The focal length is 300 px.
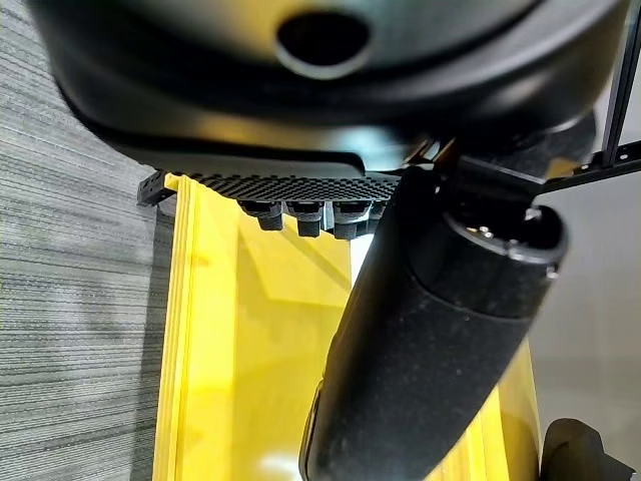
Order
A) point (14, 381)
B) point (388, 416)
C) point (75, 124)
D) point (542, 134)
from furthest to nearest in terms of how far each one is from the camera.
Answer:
point (75, 124) → point (14, 381) → point (388, 416) → point (542, 134)

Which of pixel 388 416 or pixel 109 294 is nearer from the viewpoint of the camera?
pixel 388 416

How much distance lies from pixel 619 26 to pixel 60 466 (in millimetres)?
741

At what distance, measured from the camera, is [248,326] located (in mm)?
563

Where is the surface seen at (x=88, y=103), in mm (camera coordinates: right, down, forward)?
(-41, -25, 50)

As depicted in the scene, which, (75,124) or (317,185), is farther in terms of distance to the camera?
(75,124)

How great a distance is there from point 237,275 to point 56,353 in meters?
0.308

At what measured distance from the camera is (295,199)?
0.107m

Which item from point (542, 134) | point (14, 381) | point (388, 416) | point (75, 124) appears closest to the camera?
point (542, 134)

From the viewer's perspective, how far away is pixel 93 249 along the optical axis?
552mm

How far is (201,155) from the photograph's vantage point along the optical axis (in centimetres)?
6.0

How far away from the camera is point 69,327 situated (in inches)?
20.20

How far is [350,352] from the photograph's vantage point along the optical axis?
0.081 metres

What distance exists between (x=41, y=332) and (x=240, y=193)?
60.3cm

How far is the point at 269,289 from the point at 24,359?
38.8 cm

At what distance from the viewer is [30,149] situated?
1.646 feet

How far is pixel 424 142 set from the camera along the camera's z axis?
5.8 centimetres

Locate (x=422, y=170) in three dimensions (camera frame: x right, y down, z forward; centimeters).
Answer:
(1.9, -1.8, 6.6)

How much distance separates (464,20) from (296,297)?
64.9cm

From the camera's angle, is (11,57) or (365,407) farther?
(11,57)

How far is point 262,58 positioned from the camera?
4.4 centimetres

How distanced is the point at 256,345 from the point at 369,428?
0.525 metres

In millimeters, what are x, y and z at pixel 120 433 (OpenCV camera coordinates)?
(-383, 320, 545)
